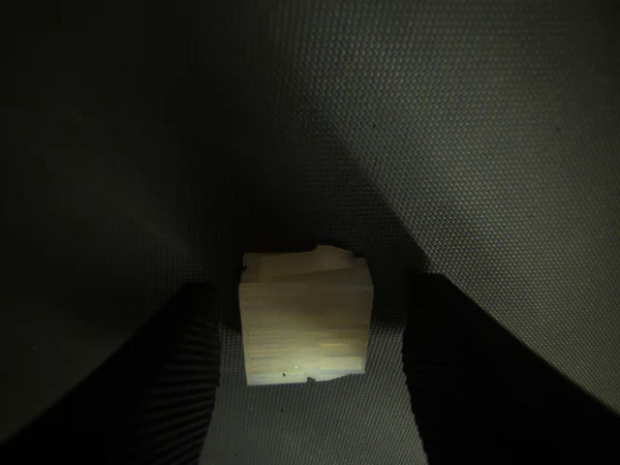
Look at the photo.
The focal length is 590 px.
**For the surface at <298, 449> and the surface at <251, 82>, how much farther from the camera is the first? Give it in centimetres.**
5.3 centimetres

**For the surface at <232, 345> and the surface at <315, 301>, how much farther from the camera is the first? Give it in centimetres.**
2.2 centimetres

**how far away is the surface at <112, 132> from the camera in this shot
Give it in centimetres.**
10.7 centimetres

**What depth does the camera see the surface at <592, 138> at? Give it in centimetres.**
11.7 centimetres

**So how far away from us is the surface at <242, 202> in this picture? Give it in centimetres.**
11.6 centimetres

